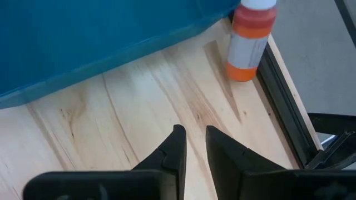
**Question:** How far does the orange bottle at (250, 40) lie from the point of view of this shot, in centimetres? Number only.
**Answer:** 17.5

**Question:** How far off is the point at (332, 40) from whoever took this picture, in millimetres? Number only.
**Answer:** 1234

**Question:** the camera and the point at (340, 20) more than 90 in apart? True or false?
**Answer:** False.

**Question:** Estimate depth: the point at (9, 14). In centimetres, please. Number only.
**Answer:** 18.2

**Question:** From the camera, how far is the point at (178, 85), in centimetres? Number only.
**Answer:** 21.1

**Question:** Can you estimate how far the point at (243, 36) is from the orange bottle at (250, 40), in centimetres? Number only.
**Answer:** 0.8

